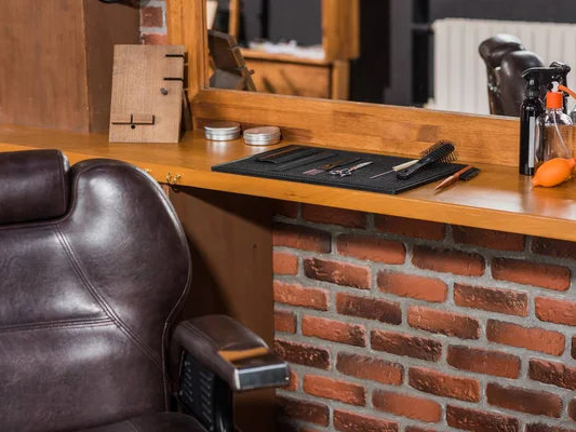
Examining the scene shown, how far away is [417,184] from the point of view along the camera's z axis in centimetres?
249

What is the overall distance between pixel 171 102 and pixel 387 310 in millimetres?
840

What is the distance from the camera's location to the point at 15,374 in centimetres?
227

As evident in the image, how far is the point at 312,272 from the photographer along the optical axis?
316 centimetres

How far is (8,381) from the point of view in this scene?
2268 millimetres

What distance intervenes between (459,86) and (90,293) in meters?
1.09

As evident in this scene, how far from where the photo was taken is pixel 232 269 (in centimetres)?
299

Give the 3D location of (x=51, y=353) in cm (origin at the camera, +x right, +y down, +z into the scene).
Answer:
(-50, 29, 229)

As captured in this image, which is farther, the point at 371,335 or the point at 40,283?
the point at 371,335

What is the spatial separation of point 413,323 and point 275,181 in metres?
0.70

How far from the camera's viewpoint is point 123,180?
2339 mm

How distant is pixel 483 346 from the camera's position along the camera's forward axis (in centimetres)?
291

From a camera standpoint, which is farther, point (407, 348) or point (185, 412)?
point (407, 348)

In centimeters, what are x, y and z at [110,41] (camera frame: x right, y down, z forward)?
(-52, -51, 318)

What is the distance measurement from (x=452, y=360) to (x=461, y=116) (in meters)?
0.69

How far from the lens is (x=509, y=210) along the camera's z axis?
2273 millimetres

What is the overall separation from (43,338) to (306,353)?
3.68 ft

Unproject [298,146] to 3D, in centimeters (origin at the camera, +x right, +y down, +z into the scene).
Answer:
(3, -19, 293)

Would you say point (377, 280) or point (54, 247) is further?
point (377, 280)

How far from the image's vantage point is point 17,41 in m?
3.27

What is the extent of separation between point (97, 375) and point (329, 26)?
1173 millimetres
